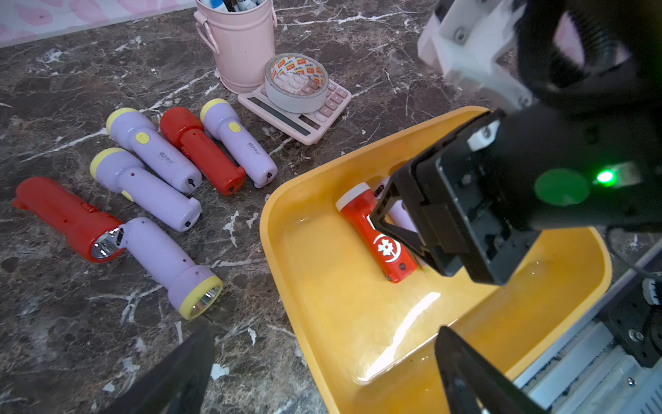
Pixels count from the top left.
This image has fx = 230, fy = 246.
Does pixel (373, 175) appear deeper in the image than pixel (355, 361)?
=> yes
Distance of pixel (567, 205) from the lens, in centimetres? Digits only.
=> 9.0
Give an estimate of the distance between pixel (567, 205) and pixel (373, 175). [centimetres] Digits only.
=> 23.4
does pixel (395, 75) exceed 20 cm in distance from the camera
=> yes
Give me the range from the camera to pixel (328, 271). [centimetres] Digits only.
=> 28.6
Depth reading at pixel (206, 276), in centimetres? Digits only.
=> 23.9
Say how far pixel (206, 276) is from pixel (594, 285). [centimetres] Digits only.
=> 41.2
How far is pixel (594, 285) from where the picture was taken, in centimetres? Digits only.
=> 24.9
